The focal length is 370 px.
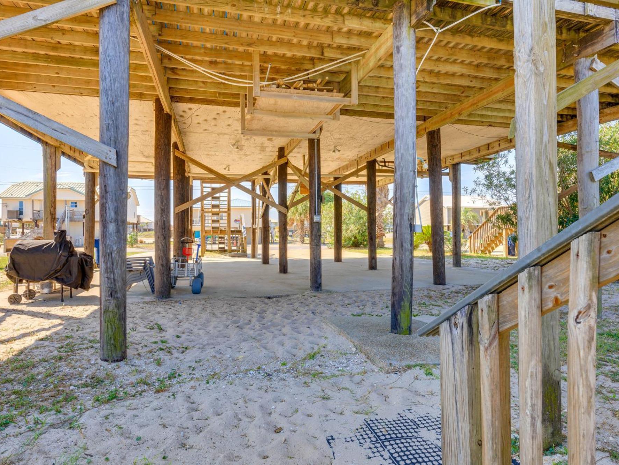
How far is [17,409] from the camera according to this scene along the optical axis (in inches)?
102

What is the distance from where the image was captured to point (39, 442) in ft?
7.16

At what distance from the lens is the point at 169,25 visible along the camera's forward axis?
4.99 metres

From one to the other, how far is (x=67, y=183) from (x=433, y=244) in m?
35.6

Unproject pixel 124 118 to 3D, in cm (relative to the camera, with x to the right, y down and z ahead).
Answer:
(-180, -111, 365)

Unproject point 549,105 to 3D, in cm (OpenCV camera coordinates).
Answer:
(129, -68, 202)

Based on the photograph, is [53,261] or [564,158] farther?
[564,158]

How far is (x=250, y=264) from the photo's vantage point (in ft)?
44.2

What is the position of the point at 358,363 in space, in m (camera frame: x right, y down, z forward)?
(0.47, 1.23, 3.53)

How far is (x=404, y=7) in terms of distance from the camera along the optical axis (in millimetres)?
4158

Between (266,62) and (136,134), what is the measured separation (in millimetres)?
5231

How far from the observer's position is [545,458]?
6.50 feet

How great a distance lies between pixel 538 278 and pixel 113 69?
12.8 ft

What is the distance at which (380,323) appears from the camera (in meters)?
4.68

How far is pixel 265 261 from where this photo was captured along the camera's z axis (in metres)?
13.7

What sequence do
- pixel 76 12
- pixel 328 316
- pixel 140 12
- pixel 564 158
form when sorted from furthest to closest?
1. pixel 564 158
2. pixel 328 316
3. pixel 140 12
4. pixel 76 12

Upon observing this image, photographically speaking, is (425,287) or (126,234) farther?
(425,287)

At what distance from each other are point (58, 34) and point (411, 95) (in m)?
4.66

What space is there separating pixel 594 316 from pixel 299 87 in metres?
4.79

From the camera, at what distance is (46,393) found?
9.41ft

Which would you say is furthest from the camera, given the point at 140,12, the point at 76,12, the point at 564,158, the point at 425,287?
the point at 564,158

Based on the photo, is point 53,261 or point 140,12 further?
point 53,261

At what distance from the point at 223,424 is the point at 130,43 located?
17.6ft
